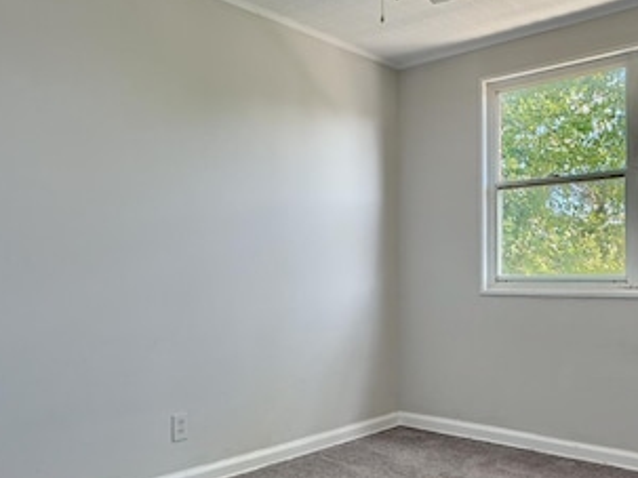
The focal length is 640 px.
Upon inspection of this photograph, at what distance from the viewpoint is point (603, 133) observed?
351 centimetres

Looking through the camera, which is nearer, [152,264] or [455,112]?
[152,264]

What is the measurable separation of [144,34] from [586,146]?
96.5 inches

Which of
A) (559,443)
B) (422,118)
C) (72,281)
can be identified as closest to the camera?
(72,281)

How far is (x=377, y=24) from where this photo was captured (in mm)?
3699

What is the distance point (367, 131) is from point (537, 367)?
72.1 inches

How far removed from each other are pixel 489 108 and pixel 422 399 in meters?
1.96

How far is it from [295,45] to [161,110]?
104 cm

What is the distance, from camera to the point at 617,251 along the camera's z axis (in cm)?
342

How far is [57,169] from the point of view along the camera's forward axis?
2729mm

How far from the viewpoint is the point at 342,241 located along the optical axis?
3.97 meters

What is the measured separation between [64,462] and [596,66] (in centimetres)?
336

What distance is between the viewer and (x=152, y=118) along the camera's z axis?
10.0ft

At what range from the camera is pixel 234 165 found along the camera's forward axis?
11.1ft

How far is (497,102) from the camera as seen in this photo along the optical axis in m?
4.02

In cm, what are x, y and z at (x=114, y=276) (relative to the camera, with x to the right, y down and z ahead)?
(-90, 17, 289)

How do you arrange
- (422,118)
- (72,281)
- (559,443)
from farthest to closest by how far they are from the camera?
(422,118) > (559,443) > (72,281)

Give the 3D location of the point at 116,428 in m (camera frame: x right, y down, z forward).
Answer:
(-0.89, 0.84, 2.86)

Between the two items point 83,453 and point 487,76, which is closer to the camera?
point 83,453

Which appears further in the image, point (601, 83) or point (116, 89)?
point (601, 83)

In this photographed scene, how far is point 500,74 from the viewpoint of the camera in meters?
3.92

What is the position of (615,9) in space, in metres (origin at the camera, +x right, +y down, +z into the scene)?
(1.62, -1.24, 3.38)

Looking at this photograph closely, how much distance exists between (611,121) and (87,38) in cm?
272
